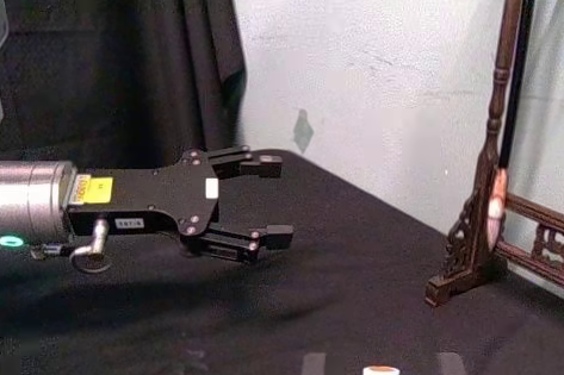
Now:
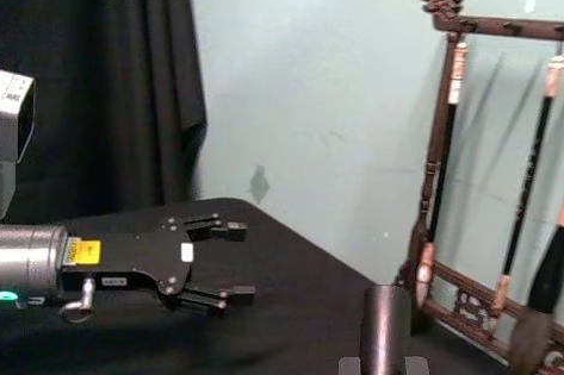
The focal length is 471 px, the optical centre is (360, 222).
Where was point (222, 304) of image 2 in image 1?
[253, 245]
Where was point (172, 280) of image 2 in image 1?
[194, 219]
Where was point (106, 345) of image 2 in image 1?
[139, 300]
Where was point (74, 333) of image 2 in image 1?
[106, 288]
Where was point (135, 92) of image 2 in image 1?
[169, 41]
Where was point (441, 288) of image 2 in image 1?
[517, 226]
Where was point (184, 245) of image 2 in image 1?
[208, 181]
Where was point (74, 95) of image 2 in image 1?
[108, 48]
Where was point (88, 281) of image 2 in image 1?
[100, 223]
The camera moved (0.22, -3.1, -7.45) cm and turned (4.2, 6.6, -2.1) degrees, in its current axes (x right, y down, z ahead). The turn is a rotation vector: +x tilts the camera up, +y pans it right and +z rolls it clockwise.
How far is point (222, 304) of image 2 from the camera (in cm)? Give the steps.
Same point in image 1: (253, 245)
Lens distortion: small
With the camera's turn undone = (253, 245) rotated by (-4.2, -6.6, 2.1) degrees = (192, 276)
Disparity in x = 192 - 222 = -30 px
Pixels from centre = 192 - 360 = -168 px
Depth = (focal length * move right - pixels from centre * move ahead) / disparity = (471 * 0.22 - (-168) * (-7.45)) / (-30) = (103.62 - 1251.6) / (-30) = -1147.98 / (-30) = 38.3 cm
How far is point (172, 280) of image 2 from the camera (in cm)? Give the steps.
Same point in image 1: (194, 219)
Lens distortion: small
With the camera's turn undone = (194, 219) rotated by (-4.2, -6.6, 2.1) degrees = (129, 247)
Disparity in x = 129 - 172 = -43 px
Pixels from centre = 129 - 360 = -231 px
Depth = (focal length * move right - pixels from centre * move ahead) / disparity = (471 * 0.22 - (-231) * (-7.45)) / (-43) = (103.62 - 1720.95) / (-43) = -1617.33 / (-43) = 37.6 cm
